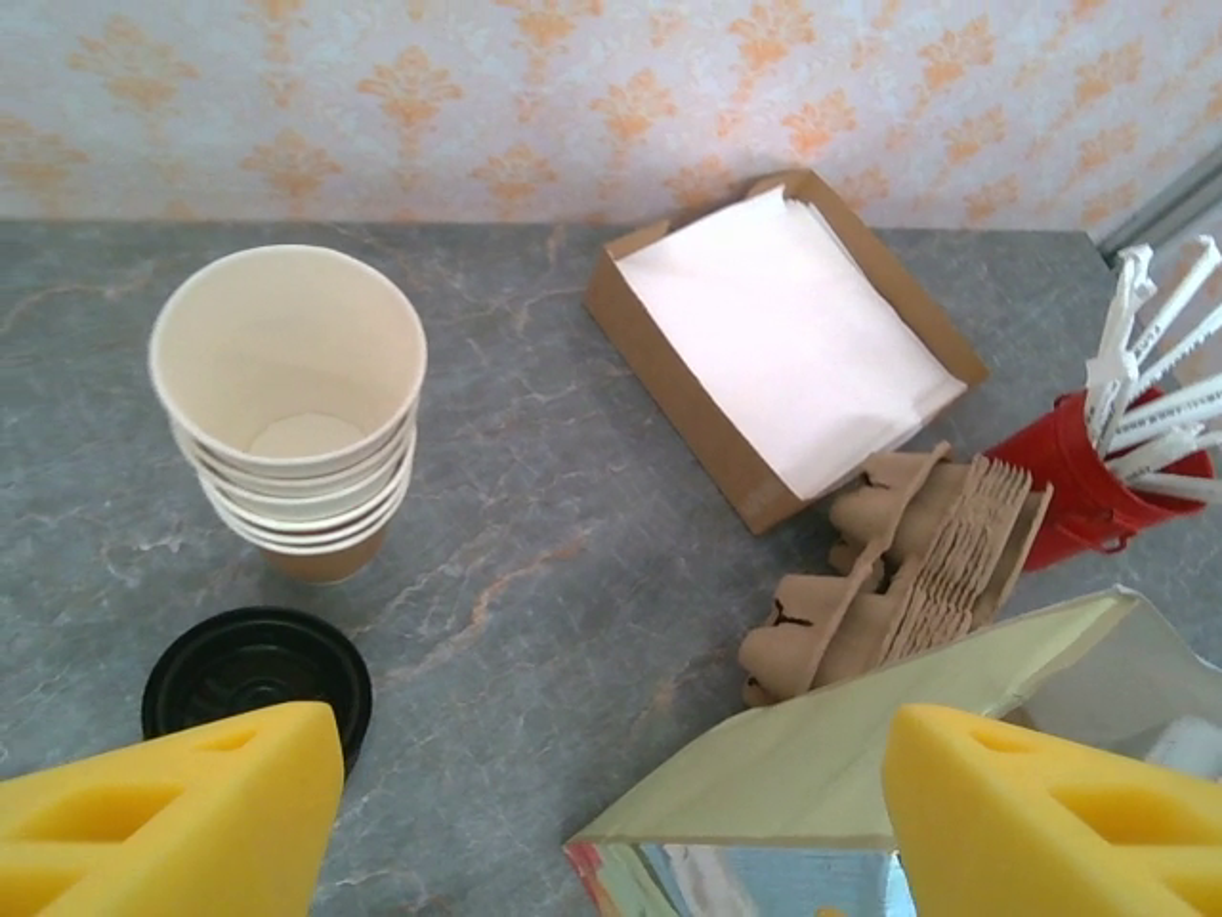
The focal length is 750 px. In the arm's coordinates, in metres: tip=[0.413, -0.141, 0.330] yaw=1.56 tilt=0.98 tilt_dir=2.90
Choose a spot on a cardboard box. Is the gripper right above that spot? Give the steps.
Cardboard box: pixel (760, 497)
Where the gripper would land: (416, 828)
Error right in the image ≈ 0.184 m
Error up in the image ≈ 0.182 m
Image right, in the arm's axes = (cos(yaw), sin(yaw)) = (cos(1.56), sin(1.56)) = (0.011, 1.000)
Image up, in the arm's axes = (-sin(yaw), cos(yaw)) = (-1.000, 0.011)
Move = error right * image right + error up * image up = 0.184 * (0.011, 1.000) + 0.182 * (-1.000, 0.011) = (-0.180, 0.186) m
Target = tip + move = (0.413, -0.141) + (-0.180, 0.186) = (0.233, 0.045) m
Distance to move = sqrt((-0.180)^2 + 0.186^2) = 0.259 m
Lined up (within 0.02 m)? 0.259 >= 0.02, so no
